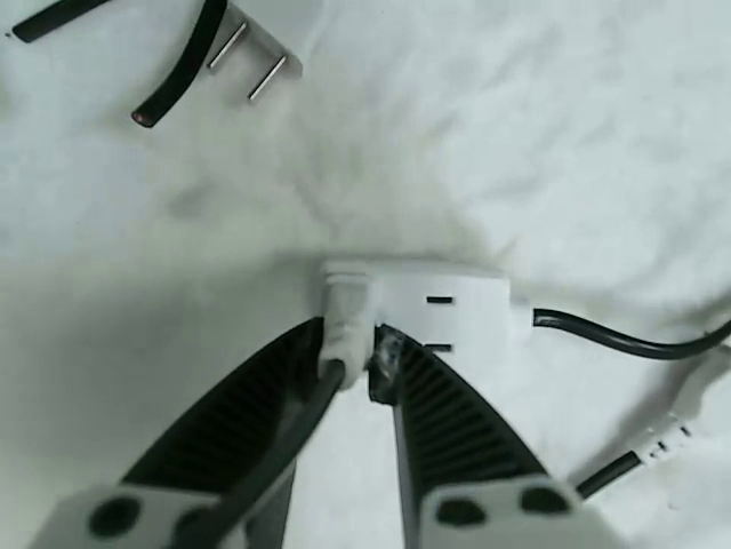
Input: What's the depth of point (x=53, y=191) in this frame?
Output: About 14.7 cm.
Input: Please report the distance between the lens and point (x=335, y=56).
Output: About 14.7 cm.
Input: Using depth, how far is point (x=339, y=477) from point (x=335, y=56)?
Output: About 13.0 cm.
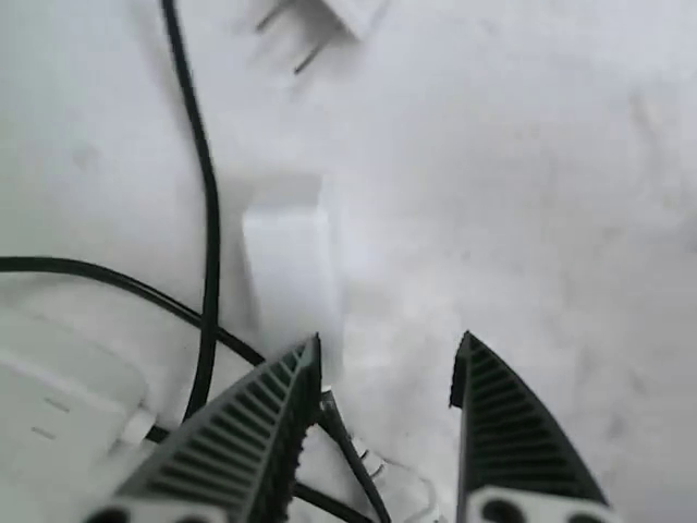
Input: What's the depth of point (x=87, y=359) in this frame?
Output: About 15.4 cm.
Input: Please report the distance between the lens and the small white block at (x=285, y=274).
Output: About 13.6 cm.
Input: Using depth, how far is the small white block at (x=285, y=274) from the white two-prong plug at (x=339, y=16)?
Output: About 6.7 cm.
